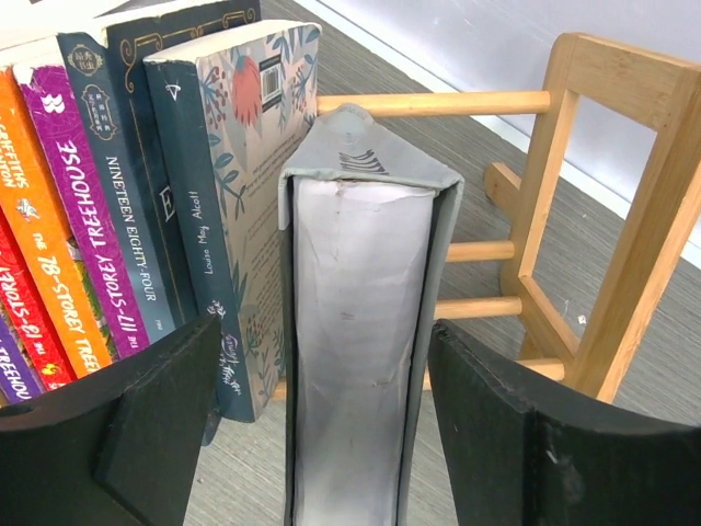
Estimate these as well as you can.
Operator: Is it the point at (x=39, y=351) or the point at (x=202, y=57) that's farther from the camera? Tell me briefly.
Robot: the point at (x=39, y=351)
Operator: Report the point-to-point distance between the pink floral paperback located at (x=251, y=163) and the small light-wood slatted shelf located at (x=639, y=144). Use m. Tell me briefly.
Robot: Around 0.347 metres, point to point.
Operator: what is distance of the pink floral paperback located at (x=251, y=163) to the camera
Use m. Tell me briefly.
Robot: Approximately 0.221 metres.
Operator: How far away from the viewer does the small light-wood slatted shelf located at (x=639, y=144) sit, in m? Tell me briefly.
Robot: Depth: 0.406 metres.
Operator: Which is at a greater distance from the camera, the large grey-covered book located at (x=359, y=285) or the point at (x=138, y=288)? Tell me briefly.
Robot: The point at (x=138, y=288) is the more distant one.
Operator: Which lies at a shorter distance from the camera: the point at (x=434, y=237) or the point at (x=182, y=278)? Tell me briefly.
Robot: It's the point at (x=434, y=237).
